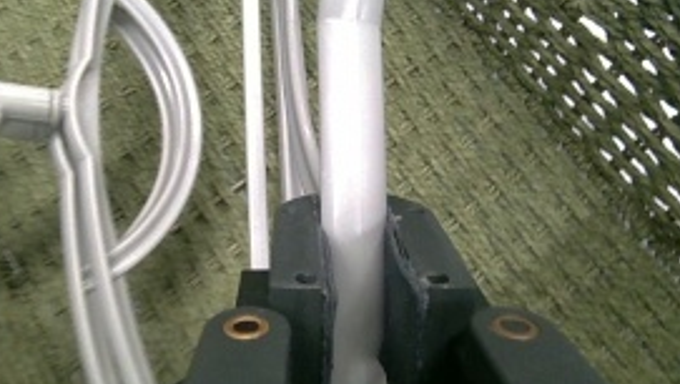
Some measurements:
Is the point at (563, 146) farther from the camera than the point at (106, 227)? Answer yes or no.

Yes.

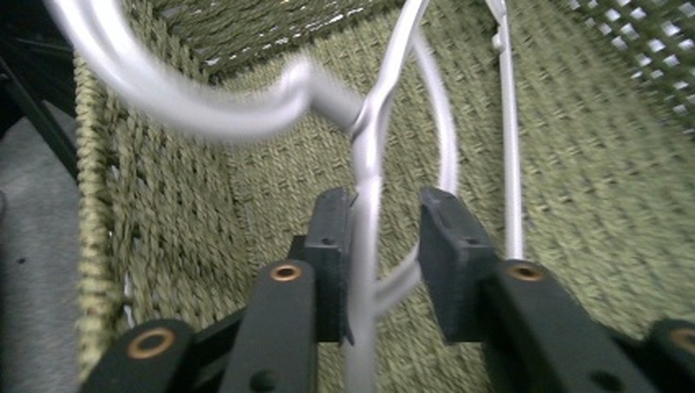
Is the point at (449, 105) farther from the camera than the point at (458, 300)? Answer yes or no.

Yes.

